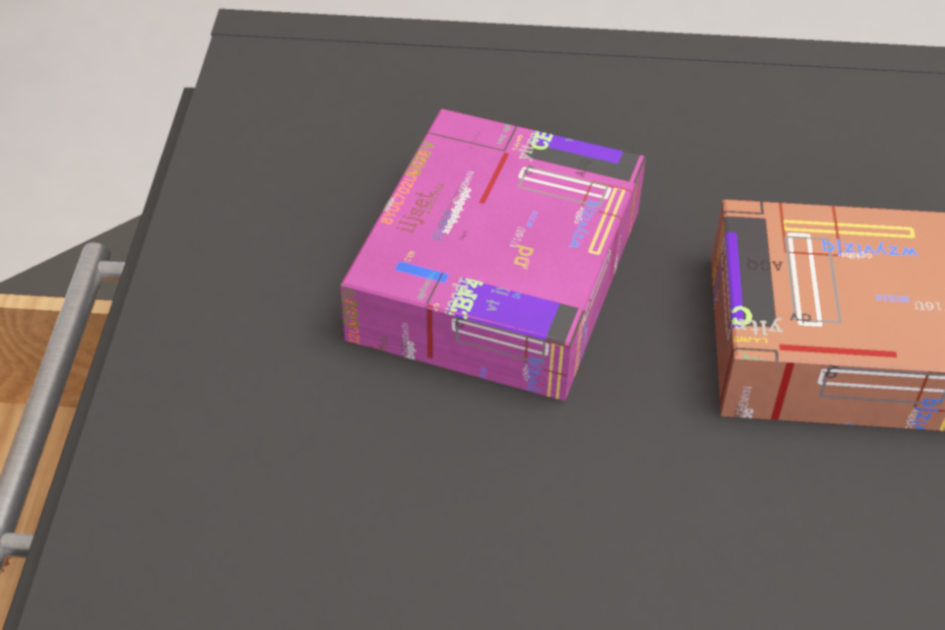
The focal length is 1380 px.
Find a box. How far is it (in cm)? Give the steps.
Pixel: (495, 253)
Endpoints: (379, 216), (610, 280)
Span in the image = √((610 - 379)² + (280 - 216)²) = 240 px
Physical span ≈ 7.5 cm
Depth = focal length · physical span / span in the image = 1380 · 7.5 / 240 = 43.1 cm
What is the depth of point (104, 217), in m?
1.977
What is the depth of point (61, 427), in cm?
67.7
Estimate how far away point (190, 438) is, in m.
0.402
